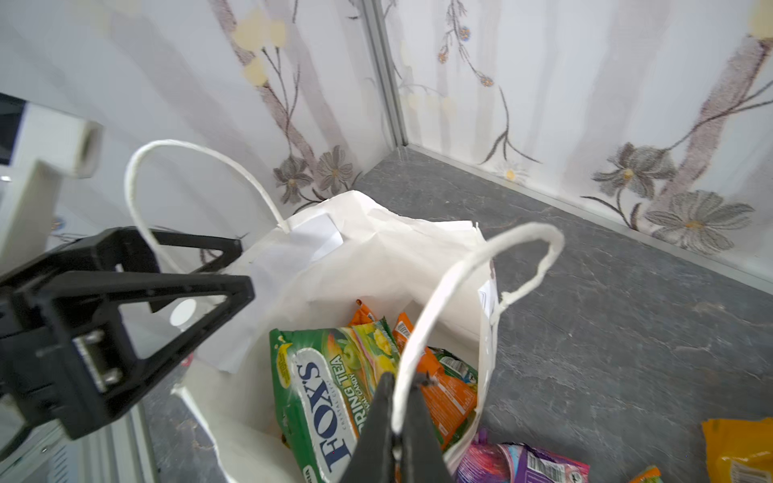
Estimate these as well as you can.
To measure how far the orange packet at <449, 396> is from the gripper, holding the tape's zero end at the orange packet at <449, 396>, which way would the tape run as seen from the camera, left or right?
Left.
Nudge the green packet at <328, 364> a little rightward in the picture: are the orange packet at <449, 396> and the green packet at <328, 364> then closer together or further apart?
Closer together.
